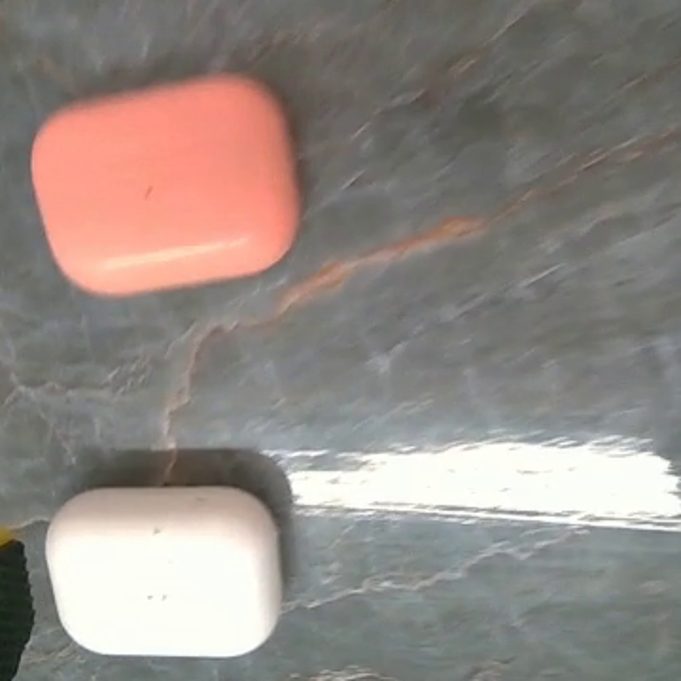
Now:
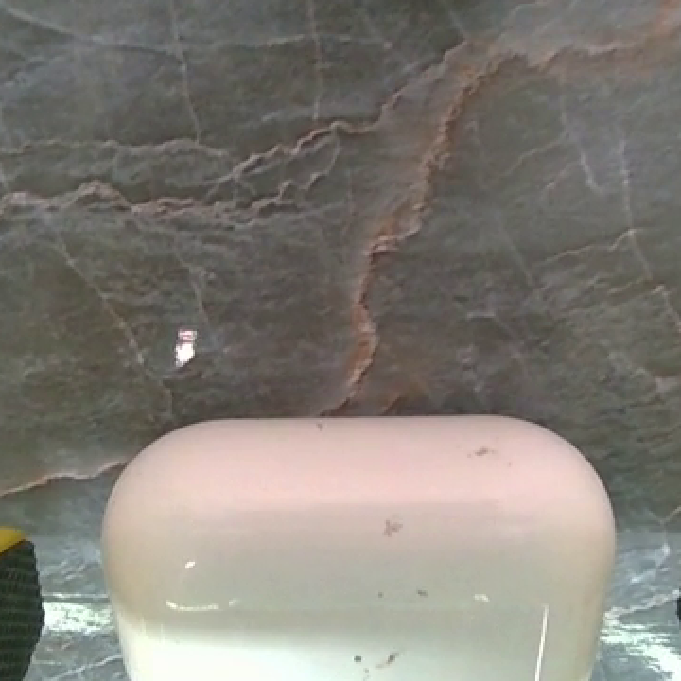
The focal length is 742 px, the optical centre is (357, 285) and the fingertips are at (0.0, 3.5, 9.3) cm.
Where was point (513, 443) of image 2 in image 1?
[221, 495]
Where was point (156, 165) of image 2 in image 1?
[77, 374]
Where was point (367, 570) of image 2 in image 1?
[147, 552]
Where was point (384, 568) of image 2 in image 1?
[154, 551]
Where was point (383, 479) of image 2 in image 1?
[158, 510]
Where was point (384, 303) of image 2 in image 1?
[178, 434]
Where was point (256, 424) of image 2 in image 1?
[117, 489]
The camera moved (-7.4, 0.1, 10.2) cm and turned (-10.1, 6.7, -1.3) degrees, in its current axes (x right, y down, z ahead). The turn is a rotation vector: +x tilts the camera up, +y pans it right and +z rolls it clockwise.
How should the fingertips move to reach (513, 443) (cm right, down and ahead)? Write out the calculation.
Match in image 1: (221, 495)
Lens distortion: small
Without the rotation = (221, 495) rotated by (10.1, -6.7, 1.3) degrees = (132, 359)
Shift in x = 132 - 513 = -381 px
Pixels from centre = 132 - 357 = -225 px
Depth = (focal length * move right - pixels from centre * move ahead) / shift = (742 * (-7.4) - (-225) * 10.2) / (-381) = (-5490.8 - (-2295)) / (-381) = -3195.8 / (-381) = 8.4 cm
Right of the camera = (x - centre x) * depth / focal length = (513 - 357) * 8.4 / 742 = 1.8 cm
Down from the camera = (y - centre y) * depth / focal length = (443 - 285) * 8.4 / 742 = 1.8 cm
From the fingertips = (right, down, depth) - fingertips = (1.8, 1.8, 8.4) - (0.0, 3.5, 9.3) = (1.8, -1.7, -0.9) cm
Between the fingers? no
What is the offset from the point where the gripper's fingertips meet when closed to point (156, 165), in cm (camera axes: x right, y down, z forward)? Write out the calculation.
Match in image 1: (77, 374)
Lens distortion: small
Without the rotation = (77, 374) rotated by (10.1, -6.7, 1.3) degrees = (-26, 236)
Shift in x = -26 - 156 = -182 px
Pixels from centre = -26 - 357 = -383 px
Depth = (focal length * move right - pixels from centre * move ahead) / shift = (742 * (-7.4) - (-383) * 10.2) / (-182) = (-5490.8 - (-3906.6)) / (-182) = -1584.2 / (-182) = 8.7 cm
Right of the camera = (x - centre x) * depth / focal length = (156 - 357) * 8.7 / 742 = -2.4 cm
Down from the camera = (y - centre y) * depth / focal length = (165 - 285) * 8.7 / 742 = -1.4 cm
From the fingertips = (right, down, depth) - fingertips = (-2.4, -1.4, 8.7) - (0.0, 3.5, 9.3) = (-2.4, -4.9, -0.6) cm
Between the fingers? no
